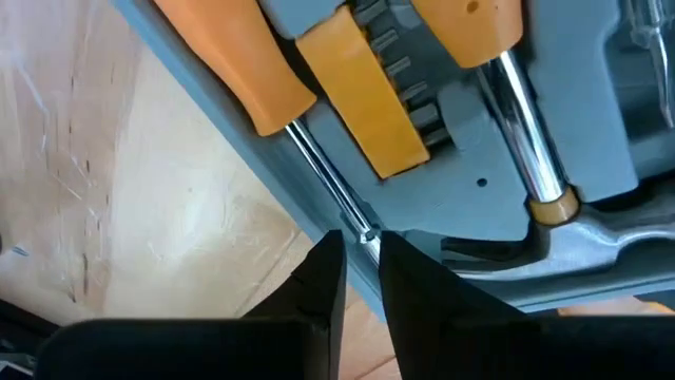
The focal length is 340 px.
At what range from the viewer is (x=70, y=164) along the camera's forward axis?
0.558 feet

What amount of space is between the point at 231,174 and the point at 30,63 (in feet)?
0.30

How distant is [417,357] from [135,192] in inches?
6.29

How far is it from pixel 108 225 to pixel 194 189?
2.89 inches

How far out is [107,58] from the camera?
0.13m

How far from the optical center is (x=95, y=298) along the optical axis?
0.25 meters

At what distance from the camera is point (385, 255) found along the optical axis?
0.09 m

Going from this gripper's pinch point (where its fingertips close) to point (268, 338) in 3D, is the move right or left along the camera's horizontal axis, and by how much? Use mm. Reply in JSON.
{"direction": "left", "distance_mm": 18}

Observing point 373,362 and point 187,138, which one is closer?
point 187,138

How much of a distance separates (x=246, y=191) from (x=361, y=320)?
100 millimetres

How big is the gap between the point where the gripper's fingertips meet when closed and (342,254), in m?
0.02

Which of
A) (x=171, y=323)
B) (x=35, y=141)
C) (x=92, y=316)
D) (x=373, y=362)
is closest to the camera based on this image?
(x=171, y=323)

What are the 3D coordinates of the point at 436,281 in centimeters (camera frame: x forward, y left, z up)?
(7.2, -2.1, -1.9)

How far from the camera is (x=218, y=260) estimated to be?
191 millimetres

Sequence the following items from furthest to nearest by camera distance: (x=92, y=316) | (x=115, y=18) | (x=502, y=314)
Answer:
(x=92, y=316) → (x=115, y=18) → (x=502, y=314)

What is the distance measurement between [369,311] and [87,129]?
16.5 centimetres

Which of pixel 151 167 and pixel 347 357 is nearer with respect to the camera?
pixel 151 167

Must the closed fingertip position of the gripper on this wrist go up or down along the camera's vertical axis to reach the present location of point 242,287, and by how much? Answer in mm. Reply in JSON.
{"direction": "down", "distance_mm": 38}

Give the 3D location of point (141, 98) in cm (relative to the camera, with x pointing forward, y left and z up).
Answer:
(13.8, 7.9, 3.7)

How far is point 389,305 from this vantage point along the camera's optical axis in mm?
89

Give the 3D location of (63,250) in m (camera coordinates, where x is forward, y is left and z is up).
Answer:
(0.221, 0.177, -0.038)

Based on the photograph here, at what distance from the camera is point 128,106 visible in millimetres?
142

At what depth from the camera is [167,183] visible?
0.16 metres

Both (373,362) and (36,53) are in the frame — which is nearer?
(36,53)

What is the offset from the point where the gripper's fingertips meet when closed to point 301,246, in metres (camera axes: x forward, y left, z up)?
(0.060, 0.028, -0.009)

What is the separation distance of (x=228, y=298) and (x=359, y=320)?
0.267 ft

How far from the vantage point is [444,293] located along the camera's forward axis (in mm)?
67
